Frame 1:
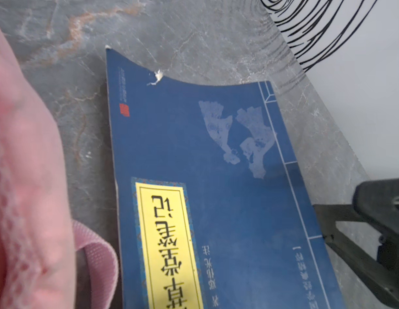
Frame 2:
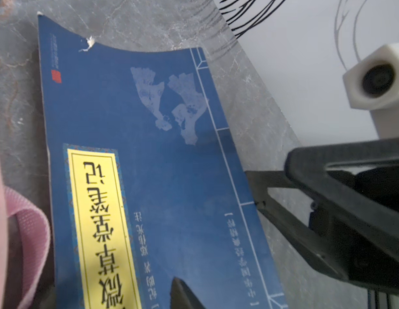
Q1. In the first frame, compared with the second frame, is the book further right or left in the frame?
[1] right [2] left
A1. 1

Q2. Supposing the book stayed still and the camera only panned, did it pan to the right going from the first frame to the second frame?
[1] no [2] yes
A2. 2

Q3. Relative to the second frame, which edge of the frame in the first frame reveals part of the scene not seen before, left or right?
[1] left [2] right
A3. 1

